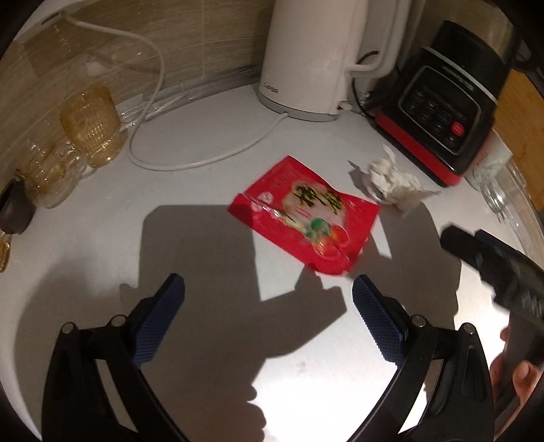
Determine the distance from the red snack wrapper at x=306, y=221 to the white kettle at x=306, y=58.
They're about 21.4 cm apart.
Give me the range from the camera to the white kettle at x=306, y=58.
Roughly 20.8 cm from the viewpoint.
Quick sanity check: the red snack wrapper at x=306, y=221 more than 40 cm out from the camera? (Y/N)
N.
